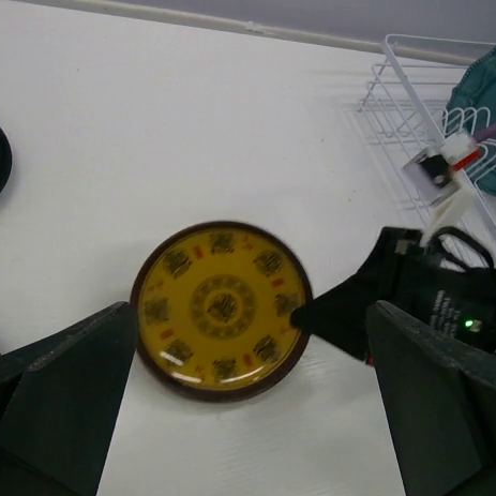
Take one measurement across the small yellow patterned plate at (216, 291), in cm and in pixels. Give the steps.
True size: about 14.8 cm
Edge pixels: (208, 223), (239, 399)
Apparent size = sqrt((239 - 208)^2 + (399 - 223)^2) = 179 px
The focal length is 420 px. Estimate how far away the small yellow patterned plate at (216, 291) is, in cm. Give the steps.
Distance = focal length * true size / apparent size = 420 * 14.8 / 179 = 34.7 cm
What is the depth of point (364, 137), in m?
0.592
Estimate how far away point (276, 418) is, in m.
0.380
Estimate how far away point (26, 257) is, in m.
0.362
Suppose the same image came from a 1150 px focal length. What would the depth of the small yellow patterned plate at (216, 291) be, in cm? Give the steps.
Distance = focal length * true size / apparent size = 1150 * 14.8 / 179 = 95.1 cm
